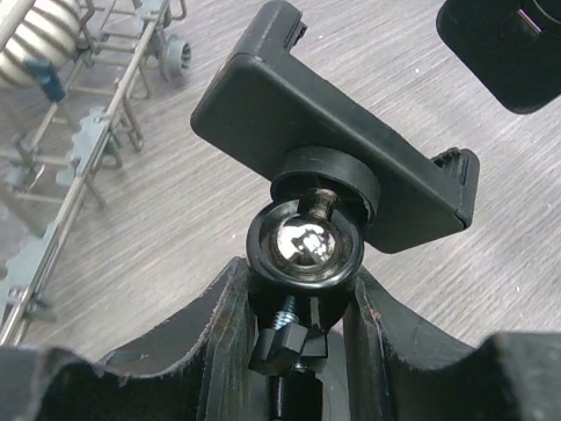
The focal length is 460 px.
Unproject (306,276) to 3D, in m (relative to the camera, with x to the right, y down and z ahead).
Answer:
(0.006, 0.014, 0.098)

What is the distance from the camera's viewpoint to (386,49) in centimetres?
39.9

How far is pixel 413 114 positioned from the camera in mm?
360

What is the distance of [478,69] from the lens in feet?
0.765

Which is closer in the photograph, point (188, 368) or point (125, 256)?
point (188, 368)

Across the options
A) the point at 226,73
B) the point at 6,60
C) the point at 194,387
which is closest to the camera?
the point at 194,387

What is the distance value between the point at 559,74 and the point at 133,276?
25.9 cm

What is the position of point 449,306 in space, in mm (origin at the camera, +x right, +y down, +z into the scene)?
(106, 61, 279)

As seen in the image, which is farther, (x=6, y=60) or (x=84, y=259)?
(x=84, y=259)

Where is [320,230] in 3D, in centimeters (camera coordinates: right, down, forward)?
(0.9, 0.4, 10.0)

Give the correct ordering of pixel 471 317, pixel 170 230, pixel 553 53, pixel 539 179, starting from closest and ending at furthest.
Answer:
pixel 553 53 < pixel 471 317 < pixel 170 230 < pixel 539 179

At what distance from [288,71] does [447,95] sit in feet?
1.035

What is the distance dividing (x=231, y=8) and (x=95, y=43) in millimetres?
146

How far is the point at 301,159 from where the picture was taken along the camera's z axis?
0.336 ft

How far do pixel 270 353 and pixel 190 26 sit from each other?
372 mm

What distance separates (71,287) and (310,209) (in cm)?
23.1

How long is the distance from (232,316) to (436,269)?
0.224 m

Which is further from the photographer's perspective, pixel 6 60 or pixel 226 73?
pixel 6 60

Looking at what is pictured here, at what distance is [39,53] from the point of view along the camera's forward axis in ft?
0.864

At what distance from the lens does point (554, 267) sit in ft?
0.961

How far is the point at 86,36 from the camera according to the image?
315 mm

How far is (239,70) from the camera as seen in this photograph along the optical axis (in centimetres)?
9.4

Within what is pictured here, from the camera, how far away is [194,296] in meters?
0.281
